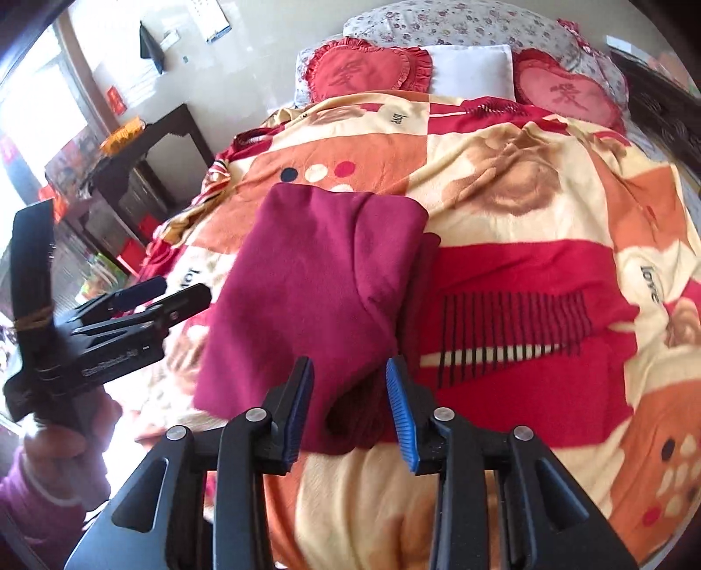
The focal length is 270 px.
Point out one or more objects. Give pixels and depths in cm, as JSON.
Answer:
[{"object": "maroon knit garment", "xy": [306, 272], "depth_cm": 22.6}]

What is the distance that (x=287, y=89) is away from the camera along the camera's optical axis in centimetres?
108.5

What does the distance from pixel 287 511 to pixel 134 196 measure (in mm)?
2566

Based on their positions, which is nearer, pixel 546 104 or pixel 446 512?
pixel 446 512

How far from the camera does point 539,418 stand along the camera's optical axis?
155 millimetres

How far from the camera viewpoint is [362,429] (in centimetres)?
16.5

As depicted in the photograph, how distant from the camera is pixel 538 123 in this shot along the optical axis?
0.974 feet

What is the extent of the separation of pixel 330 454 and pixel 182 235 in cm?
44.6

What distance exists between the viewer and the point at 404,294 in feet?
0.66

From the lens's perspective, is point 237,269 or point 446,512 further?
point 237,269

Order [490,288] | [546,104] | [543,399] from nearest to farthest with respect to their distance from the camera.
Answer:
[543,399] → [490,288] → [546,104]

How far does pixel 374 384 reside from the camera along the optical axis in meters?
0.18

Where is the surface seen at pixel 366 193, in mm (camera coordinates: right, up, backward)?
(16, 102, -258)

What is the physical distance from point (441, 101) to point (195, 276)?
0.62m

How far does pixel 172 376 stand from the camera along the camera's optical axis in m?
0.27

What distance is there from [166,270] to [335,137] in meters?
0.35

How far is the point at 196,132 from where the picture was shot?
1346 millimetres

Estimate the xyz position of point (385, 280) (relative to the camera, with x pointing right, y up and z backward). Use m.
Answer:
(0.025, 0.010, -0.197)
